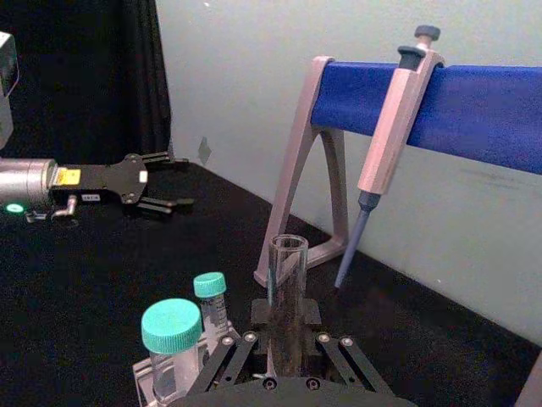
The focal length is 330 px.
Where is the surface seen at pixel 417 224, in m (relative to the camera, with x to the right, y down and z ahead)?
(0.194, 0.027, 0.434)

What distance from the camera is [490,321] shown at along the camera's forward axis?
0.376 m

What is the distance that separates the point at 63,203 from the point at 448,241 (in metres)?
0.451

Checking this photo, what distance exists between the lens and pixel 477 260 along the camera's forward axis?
1.262 feet

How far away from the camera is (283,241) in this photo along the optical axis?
142 mm

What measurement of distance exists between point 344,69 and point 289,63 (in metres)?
0.237

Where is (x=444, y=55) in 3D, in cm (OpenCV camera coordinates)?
(19.2, -16.2, 36.2)

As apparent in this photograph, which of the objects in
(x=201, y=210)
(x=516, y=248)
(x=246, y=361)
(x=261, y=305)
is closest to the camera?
(x=246, y=361)

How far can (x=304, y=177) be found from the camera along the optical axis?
0.588m

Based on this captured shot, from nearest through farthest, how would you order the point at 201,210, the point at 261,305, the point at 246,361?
the point at 246,361
the point at 261,305
the point at 201,210

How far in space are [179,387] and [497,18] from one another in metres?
0.417

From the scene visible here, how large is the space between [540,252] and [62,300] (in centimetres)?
53.0

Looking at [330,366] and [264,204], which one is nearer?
[330,366]

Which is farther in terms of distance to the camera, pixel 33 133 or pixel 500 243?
pixel 33 133

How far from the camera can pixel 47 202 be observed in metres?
0.351

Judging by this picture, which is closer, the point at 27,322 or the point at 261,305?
the point at 261,305

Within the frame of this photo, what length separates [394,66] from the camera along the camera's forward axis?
300 mm

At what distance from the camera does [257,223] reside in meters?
0.593

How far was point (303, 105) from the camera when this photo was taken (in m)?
0.372

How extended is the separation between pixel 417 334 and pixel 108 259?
412mm

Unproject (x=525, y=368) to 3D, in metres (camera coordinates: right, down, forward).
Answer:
(0.247, 0.158, 0.319)

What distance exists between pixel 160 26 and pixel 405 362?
3.117 feet

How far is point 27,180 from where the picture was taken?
1.117 feet
